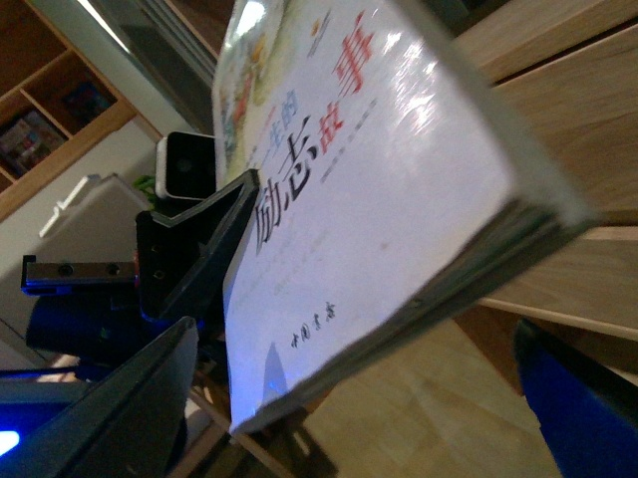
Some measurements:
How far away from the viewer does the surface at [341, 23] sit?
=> about 0.120 m
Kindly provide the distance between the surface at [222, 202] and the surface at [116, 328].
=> about 0.098 m
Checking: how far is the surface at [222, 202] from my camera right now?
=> about 0.179 m
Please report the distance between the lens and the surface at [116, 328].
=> about 0.213 m
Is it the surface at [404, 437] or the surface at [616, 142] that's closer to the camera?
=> the surface at [616, 142]
